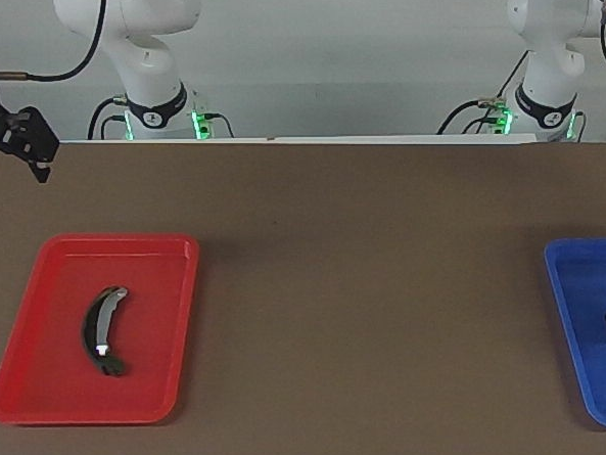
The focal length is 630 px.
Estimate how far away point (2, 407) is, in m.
0.892
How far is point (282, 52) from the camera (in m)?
1.800
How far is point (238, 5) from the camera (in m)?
1.675
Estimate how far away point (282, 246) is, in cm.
109.8
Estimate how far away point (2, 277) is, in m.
1.046
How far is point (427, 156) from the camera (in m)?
1.228
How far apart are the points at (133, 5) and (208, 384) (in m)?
0.663
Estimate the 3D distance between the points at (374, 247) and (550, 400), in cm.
38.2
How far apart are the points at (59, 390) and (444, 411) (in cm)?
57.0
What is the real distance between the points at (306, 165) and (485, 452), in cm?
62.5
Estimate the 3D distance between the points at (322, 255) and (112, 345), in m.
0.367
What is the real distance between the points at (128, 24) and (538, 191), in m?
0.802
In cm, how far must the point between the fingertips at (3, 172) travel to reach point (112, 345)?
33.2
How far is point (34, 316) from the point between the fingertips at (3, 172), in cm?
33.4
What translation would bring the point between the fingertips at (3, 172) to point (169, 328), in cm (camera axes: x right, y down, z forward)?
11.5, 20.8, 25.9
